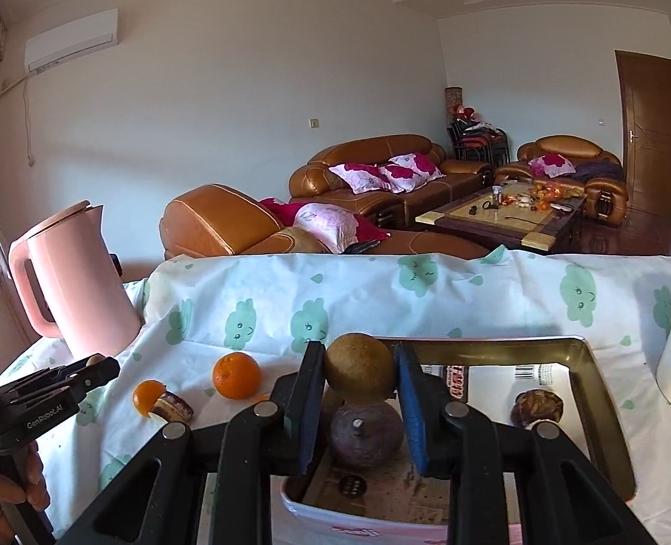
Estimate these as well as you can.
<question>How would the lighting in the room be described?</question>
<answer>Soft and moderately bright indoors.</answer>
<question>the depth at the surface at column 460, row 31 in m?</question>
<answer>approx. 3.2 m</answer>
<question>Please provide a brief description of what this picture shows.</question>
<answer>A black gripper holds a round brown item above a metal tray on a cloth-covered table, with brown leather sofas and a low table in the room behind.</answer>
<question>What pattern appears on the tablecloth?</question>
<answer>The tablecloth is printed with green cartoon figures and small leaf shapes.</answer>
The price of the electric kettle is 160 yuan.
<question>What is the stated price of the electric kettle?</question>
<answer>160 yuan.</answer>
